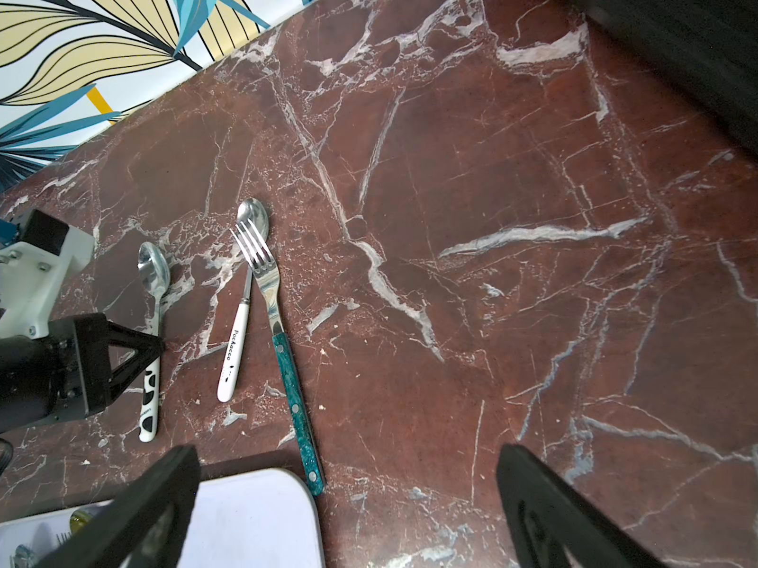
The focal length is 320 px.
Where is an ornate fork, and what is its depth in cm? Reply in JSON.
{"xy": [249, 239], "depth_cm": 30.3}
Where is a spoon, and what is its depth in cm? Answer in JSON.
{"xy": [151, 263], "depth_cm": 32.8}
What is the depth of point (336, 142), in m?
0.311
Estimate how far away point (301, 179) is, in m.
0.314
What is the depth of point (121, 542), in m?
0.064
